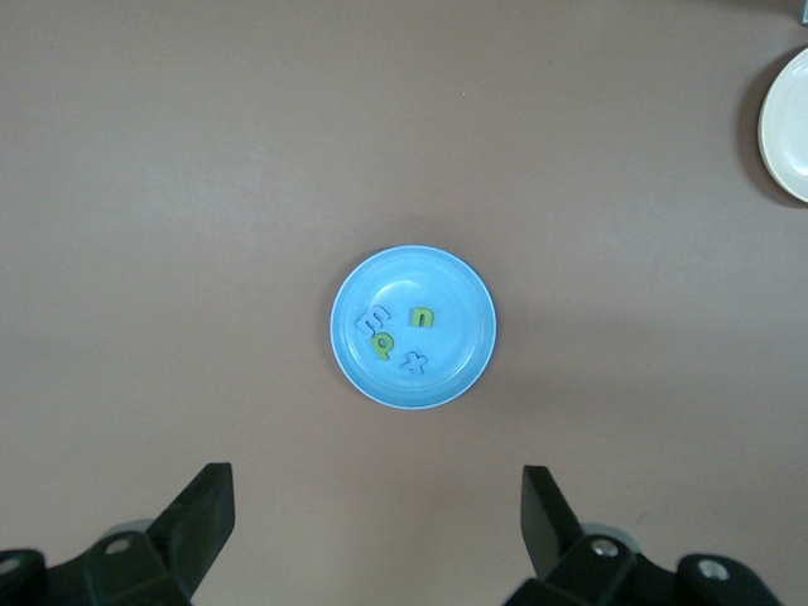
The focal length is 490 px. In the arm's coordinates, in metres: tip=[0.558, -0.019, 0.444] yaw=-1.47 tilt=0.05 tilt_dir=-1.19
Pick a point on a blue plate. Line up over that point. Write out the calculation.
Blue plate: pixel (413, 318)
Where the gripper would land: (384, 332)
Offset right in the picture ≈ 0.037 m
Offset up in the picture ≈ 0.015 m
Picture right, in the arm's axes = (cos(yaw), sin(yaw)) = (cos(-1.47), sin(-1.47)) = (0.101, -0.995)
Picture up, in the arm's axes = (-sin(yaw), cos(yaw)) = (0.995, 0.101)
Move = offset right × picture right + offset up × picture up = 0.037 × (0.101, -0.995) + 0.015 × (0.995, 0.101) = (0.019, -0.035) m
Goal = tip + move = (0.558, -0.019) + (0.019, -0.035) = (0.577, -0.054) m
Length of the move = √(0.019² + (-0.035)²) = 0.040 m
Already lined up (within 0.02 m)? 0.040 ≥ 0.02, so no
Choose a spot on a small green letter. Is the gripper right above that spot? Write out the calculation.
Small green letter: pixel (383, 341)
Where the gripper would land: (384, 332)
Offset right in the picture ≈ -0.001 m
Offset up in the picture ≈ -0.012 m
Picture right, in the arm's axes = (cos(yaw), sin(yaw)) = (cos(-1.47), sin(-1.47)) = (0.101, -0.995)
Picture up, in the arm's axes = (-sin(yaw), cos(yaw)) = (0.995, 0.101)
Move = offset right × picture right + offset up × picture up = -0.001 × (0.101, -0.995) + (-0.012) × (0.995, 0.101) = (-0.012, 0.000) m
Goal = tip + move = (0.558, -0.019) + (-0.012, 0.000) = (0.546, -0.019) m
Length of the move = √((-0.012)² + 0.000²) = 0.012 m
Lined up (within 0.02 m)? 0.012 < 0.02, so yes
